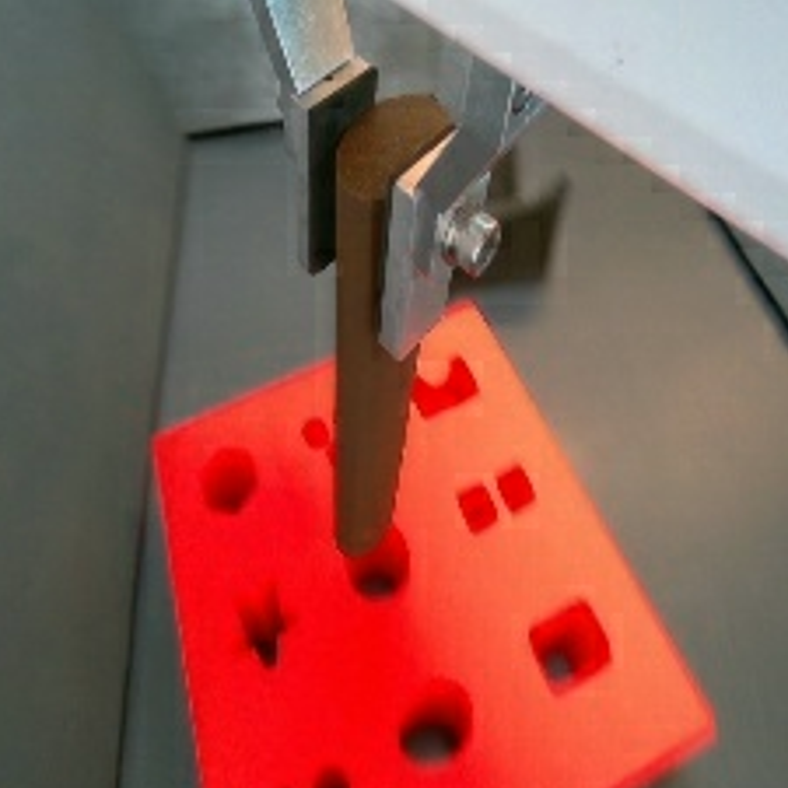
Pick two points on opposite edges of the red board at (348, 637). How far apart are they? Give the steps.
True size ≈ 22.7 cm
Edge pixels: (195, 703), (603, 528)
Apparent size = sqrt((603 - 195)^2 + (703 - 528)^2) = 444 px
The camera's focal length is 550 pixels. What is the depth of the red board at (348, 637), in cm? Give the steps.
Depth = focal length * true size / apparent size = 550 * 22.7 / 444 = 28.1 cm
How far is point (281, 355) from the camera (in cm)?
44.2
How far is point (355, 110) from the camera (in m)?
0.13
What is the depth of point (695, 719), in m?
0.25
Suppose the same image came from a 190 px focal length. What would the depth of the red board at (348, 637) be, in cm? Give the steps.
Depth = focal length * true size / apparent size = 190 * 22.7 / 444 = 9.7 cm
